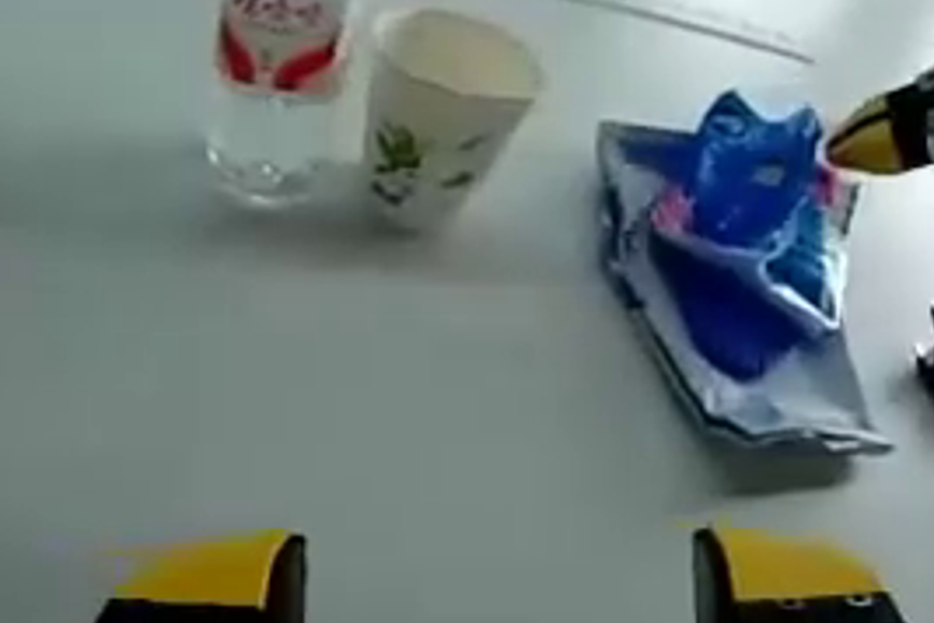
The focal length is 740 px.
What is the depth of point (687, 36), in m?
0.603
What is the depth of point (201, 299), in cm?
26.3
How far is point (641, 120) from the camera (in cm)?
46.5
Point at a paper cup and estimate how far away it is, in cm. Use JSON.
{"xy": [446, 131], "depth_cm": 28.6}
